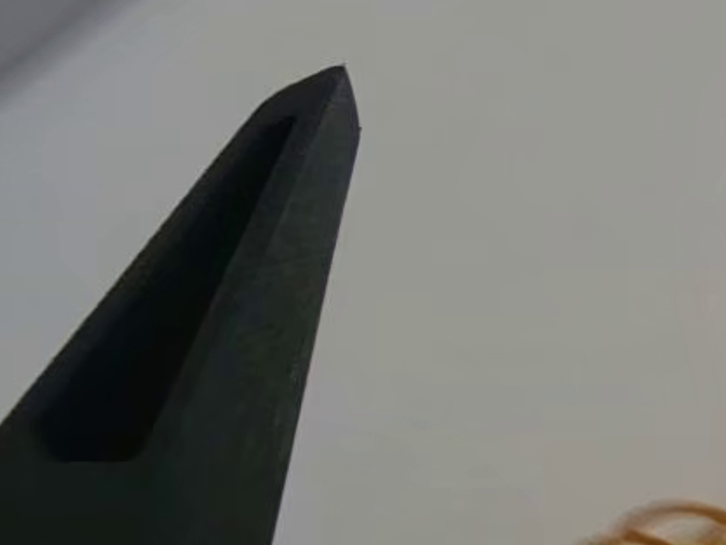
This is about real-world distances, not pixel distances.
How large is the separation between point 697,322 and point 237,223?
28.7 cm

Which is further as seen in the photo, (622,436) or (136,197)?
(136,197)

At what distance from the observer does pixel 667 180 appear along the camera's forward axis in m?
0.385

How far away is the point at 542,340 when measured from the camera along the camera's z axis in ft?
1.264

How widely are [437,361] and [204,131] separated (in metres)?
0.137

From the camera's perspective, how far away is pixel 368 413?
402 mm

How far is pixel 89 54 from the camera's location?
494 mm

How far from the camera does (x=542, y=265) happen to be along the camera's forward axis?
1.291 feet

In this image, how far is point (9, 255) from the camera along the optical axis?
476 mm

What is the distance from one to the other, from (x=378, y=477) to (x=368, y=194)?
0.337ft

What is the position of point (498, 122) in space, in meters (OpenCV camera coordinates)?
(0.050, -0.055, 0.417)

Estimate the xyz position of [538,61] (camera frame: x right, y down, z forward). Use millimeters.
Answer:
(65, -79, 418)

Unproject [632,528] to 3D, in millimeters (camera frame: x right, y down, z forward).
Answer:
(85, 82, 355)

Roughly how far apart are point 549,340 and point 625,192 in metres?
0.059

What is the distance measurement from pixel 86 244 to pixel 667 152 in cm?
22.2

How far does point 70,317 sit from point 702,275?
0.765 ft

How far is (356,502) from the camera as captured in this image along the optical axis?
39.4 centimetres

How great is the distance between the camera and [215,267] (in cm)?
10.3

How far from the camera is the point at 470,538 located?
0.375 m
